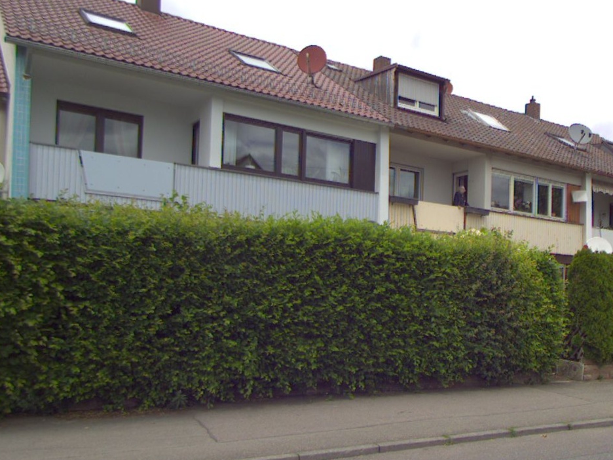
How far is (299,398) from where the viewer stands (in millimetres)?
9296

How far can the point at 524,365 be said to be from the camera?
469 inches

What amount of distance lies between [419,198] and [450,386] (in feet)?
29.7

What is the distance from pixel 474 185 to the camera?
2035cm

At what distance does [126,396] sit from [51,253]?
216 cm

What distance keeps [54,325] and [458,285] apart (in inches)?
249

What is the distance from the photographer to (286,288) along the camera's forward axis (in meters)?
9.72

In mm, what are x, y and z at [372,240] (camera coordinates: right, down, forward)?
(1060, 163, 10274)

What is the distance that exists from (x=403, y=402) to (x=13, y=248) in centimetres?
544

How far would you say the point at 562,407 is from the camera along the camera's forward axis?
880cm

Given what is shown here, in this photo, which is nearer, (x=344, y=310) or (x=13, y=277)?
(x=13, y=277)

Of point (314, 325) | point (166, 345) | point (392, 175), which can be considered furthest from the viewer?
point (392, 175)

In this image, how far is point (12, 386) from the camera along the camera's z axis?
8.51 meters

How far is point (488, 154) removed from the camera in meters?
20.4

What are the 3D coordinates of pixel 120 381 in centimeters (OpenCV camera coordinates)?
(-257, 203, 908)

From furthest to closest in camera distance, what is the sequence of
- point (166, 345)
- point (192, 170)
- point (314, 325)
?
point (192, 170) > point (314, 325) > point (166, 345)

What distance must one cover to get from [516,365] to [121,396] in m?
7.09

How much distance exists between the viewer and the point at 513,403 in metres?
9.12

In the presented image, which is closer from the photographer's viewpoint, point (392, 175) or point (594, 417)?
point (594, 417)

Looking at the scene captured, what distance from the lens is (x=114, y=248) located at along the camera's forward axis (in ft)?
28.7

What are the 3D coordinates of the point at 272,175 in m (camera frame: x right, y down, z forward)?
(-0.81, -1.29, 16.46)

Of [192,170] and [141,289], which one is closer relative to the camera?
[141,289]

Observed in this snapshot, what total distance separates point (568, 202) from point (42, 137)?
17.0 meters
